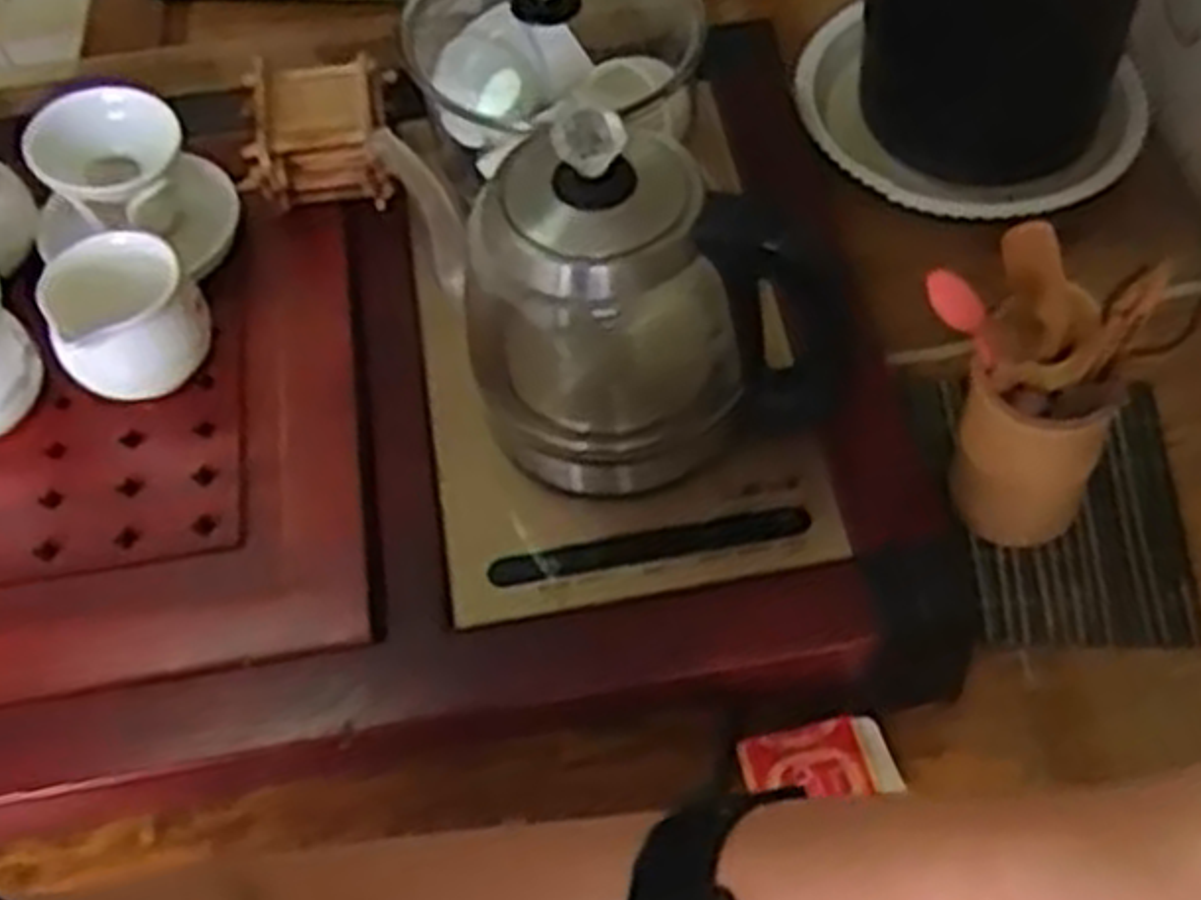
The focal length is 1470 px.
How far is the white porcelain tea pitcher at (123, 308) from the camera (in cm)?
75.9
